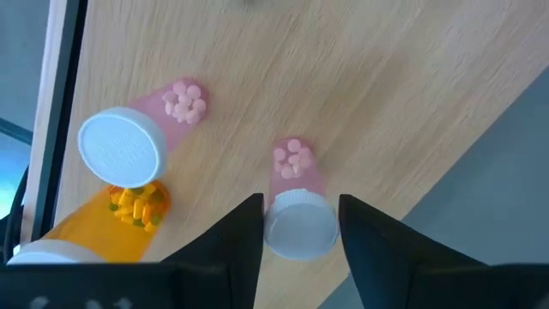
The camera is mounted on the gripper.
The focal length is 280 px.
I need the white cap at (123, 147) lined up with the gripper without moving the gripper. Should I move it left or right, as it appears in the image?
right
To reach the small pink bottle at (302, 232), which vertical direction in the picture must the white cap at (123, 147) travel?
down
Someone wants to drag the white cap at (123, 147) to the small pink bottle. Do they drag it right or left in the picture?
right
